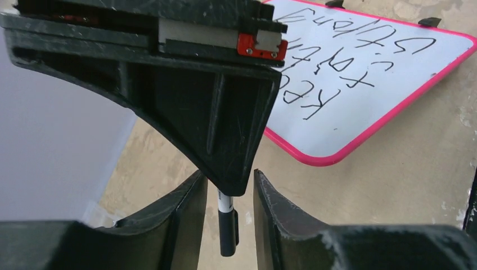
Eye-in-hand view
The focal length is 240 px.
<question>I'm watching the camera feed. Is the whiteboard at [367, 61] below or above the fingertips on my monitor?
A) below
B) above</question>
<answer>B)</answer>
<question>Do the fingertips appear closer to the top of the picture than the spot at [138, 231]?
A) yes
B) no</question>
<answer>A)</answer>
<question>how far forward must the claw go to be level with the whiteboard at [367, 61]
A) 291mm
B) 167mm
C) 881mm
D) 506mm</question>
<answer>B)</answer>
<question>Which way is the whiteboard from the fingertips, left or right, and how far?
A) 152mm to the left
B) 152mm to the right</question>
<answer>B)</answer>
